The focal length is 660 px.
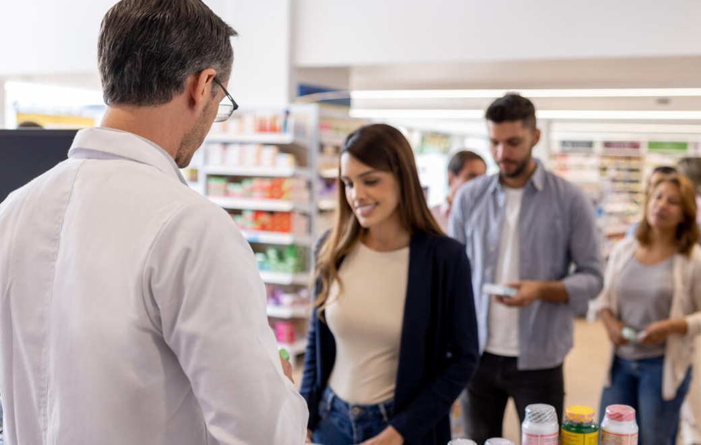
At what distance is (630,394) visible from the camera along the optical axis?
3.10 meters

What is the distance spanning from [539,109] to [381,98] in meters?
2.82

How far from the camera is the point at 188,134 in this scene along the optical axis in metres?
1.11

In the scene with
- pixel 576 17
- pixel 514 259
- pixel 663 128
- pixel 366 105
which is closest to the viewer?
pixel 514 259

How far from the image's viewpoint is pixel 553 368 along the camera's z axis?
2631 millimetres

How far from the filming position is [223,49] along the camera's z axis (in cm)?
113

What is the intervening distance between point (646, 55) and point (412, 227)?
3.75 meters

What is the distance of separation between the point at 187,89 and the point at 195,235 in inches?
10.9

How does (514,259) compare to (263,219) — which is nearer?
(514,259)

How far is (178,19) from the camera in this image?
103cm

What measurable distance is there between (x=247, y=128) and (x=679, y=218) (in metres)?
4.04

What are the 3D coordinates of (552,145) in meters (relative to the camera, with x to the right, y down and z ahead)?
(4.91, -1.88, 16.06)

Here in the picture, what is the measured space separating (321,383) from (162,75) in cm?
132

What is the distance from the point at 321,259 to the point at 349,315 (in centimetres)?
26

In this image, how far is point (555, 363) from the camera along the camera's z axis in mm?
2631

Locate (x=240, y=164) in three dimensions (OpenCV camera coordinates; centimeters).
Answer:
(-105, -55, 630)

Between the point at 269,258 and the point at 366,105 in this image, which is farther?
the point at 366,105

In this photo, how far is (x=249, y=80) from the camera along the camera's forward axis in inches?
249

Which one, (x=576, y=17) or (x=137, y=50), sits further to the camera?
(x=576, y=17)

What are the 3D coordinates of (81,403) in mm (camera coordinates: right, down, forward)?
(-394, 266, 969)

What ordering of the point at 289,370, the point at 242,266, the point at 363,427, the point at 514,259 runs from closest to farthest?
the point at 242,266 → the point at 289,370 → the point at 363,427 → the point at 514,259

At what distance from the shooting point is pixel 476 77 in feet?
24.8

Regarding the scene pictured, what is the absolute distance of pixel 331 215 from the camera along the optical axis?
6.57 metres
